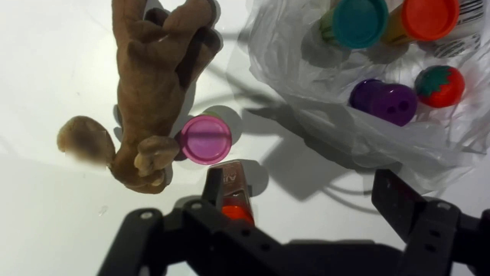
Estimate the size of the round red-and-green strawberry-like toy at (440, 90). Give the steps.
Real size ≈ 4.6 cm
Edge pixels: (440, 65), (440, 107)
Apparent size = 107 - 65 = 42 px
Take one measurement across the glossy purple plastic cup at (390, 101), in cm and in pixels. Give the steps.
Real size ≈ 6.8 cm
Edge pixels: (355, 87), (415, 111)
Apparent size = √((415 - 355)² + (111 - 87)²) = 65 px
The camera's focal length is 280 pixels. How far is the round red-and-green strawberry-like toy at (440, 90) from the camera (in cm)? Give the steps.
Depth = focal length · real size / apparent size = 280 · 4.6 / 42 = 30.7 cm
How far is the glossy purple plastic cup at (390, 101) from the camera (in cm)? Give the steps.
Depth = focal length · real size / apparent size = 280 · 6.8 / 65 = 29.3 cm
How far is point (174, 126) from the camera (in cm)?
32.4
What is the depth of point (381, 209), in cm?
15.1
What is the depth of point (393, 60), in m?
0.317
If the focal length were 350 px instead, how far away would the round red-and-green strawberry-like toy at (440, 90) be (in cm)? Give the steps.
Depth = focal length · real size / apparent size = 350 · 4.6 / 42 = 38.3 cm
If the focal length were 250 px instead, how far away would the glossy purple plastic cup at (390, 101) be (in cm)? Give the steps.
Depth = focal length · real size / apparent size = 250 · 6.8 / 65 = 26.2 cm
